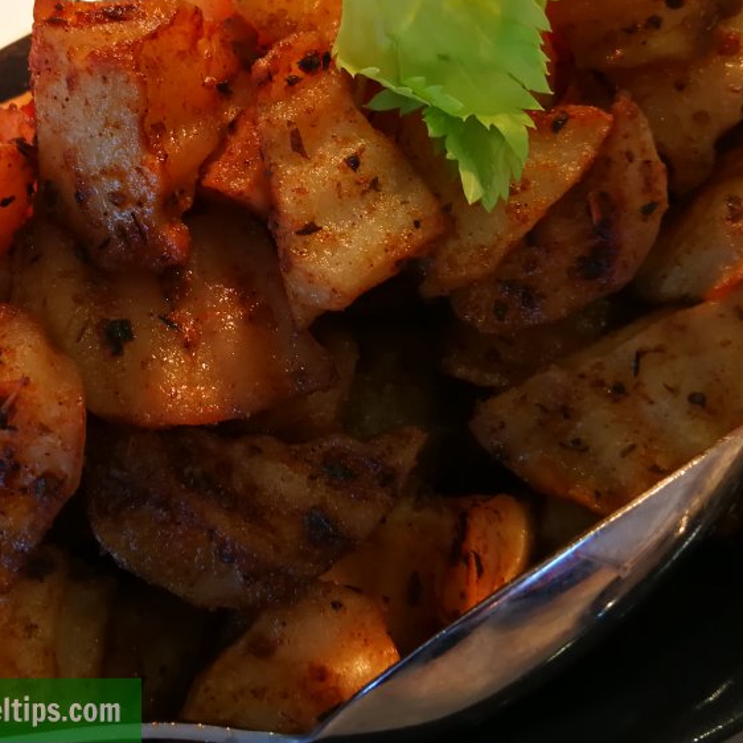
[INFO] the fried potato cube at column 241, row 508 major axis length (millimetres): 48
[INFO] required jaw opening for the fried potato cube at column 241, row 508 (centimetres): 2.6
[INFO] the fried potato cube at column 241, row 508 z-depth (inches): 9.6
